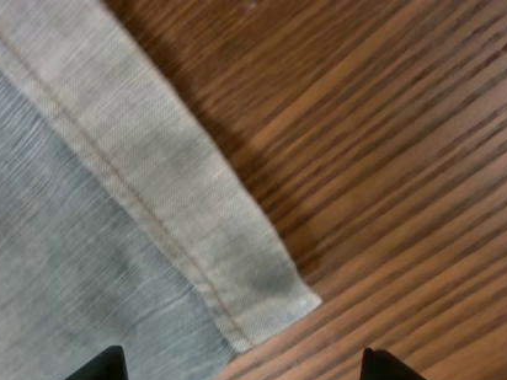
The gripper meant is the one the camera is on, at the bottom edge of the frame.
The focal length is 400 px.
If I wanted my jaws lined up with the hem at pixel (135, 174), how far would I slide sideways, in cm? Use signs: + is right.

-3.7

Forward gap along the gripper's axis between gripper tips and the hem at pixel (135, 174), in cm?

4.7

